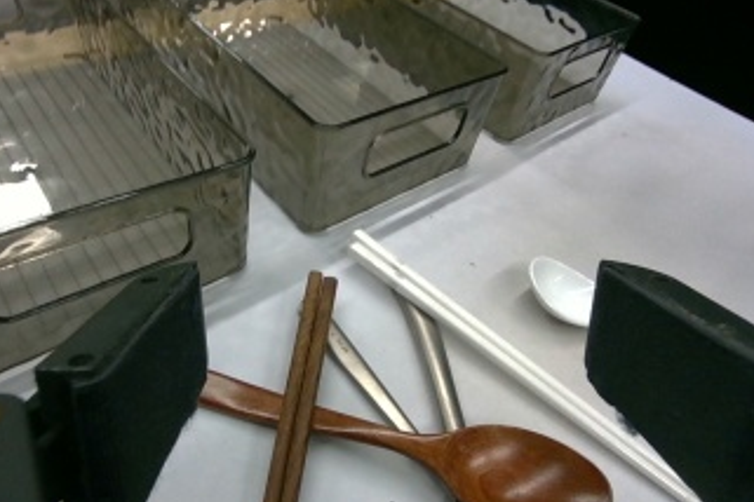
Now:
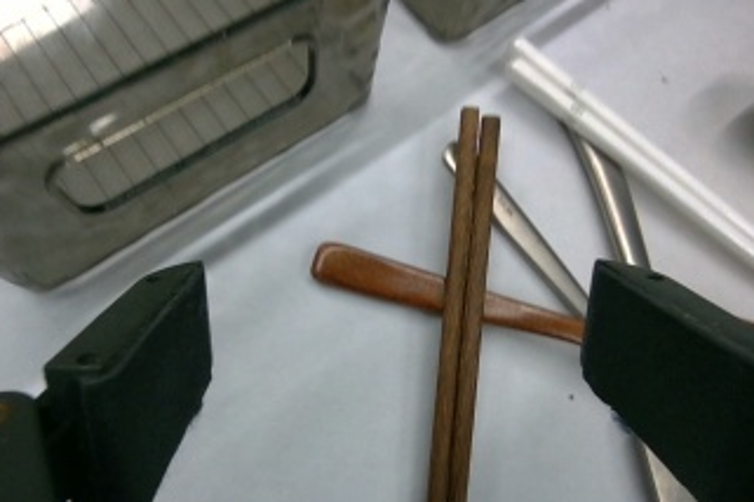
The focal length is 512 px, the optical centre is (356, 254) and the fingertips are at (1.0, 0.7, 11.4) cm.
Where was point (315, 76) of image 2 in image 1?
[194, 239]
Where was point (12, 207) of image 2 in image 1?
out of view
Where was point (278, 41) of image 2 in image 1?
[166, 209]
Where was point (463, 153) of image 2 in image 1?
[307, 302]
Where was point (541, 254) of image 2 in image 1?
[370, 383]
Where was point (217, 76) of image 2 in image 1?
[117, 227]
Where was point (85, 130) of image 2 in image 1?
[7, 250]
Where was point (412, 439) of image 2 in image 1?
out of view
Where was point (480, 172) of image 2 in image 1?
[318, 315]
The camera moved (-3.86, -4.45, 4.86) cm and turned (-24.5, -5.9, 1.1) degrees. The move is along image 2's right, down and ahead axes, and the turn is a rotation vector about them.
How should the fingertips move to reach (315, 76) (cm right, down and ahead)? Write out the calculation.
Match in image 1: (194, 239)
Lens distortion: small
With the camera's turn undone = (194, 239) rotated by (24.5, 5.9, -1.1) degrees = (234, 9)
Shift in x = 234 - 315 = -81 px
Pixels from centre = 234 - 356 = -122 px
Depth = (focal length * move right - pixels from centre * move ahead) / shift = (512 * (-3.86) - (-122) * 4.86) / (-81) = (-1976.32 - (-592.92)) / (-81) = -1383.4 / (-81) = 17.1 cm
Right of the camera = (x - centre x) * depth / focal length = (315 - 356) * 17.1 / 512 = -1.4 cm
Down from the camera = (y - centre y) * depth / focal length = (76 - 254) * 17.1 / 512 = -5.9 cm
Offset = (right, down, depth) - fingertips = (-1.4, -5.9, 17.1) - (1.0, 0.7, 11.4) = (-2.4, -6.6, 5.7) cm
Between the fingers? no
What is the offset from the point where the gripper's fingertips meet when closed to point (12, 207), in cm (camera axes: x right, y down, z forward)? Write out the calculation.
Match in image 1: out of view, so can't triangulate
Depth: about 12.9 cm
Right of the camera = (x - centre x) * depth / focal length = (12 - 356) * 12.9 / 512 = -8.7 cm
Down from the camera = (y - centre y) * depth / focal length = (207 - 254) * 12.9 / 512 = -1.2 cm
Offset = (right, down, depth) - fingertips = (-8.7, -1.2, 12.9) - (1.0, 0.7, 11.4) = (-9.7, -1.9, 1.5) cm
Between the fingers? no
